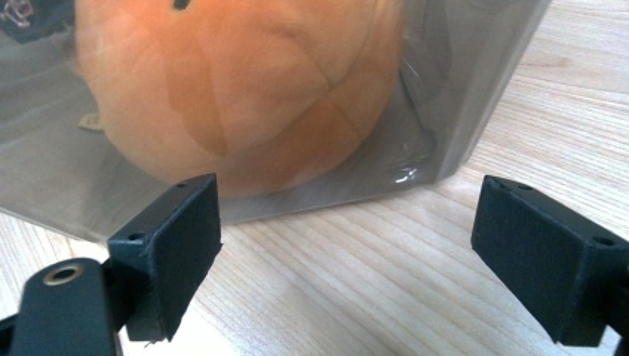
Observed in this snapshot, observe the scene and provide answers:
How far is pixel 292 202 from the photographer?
0.454 feet

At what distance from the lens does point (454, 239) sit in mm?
125

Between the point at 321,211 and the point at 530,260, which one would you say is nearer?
the point at 530,260

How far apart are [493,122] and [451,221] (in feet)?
0.191

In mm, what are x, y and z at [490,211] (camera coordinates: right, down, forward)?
(48, 9, 87)

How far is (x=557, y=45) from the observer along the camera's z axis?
0.174m

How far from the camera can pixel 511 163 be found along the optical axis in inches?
5.47

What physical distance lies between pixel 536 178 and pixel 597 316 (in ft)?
0.285

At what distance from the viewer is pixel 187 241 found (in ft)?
0.237

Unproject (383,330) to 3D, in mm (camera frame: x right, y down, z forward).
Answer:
(24, 53, 112)

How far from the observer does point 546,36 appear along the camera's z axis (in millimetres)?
180

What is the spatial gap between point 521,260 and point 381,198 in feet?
0.231

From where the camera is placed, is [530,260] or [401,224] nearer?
[530,260]

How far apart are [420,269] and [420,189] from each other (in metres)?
0.036

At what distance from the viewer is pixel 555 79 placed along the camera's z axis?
16.1 centimetres

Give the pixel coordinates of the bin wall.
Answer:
[476, 82]

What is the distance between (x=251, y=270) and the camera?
0.133 m

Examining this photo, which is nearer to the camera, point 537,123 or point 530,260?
point 530,260
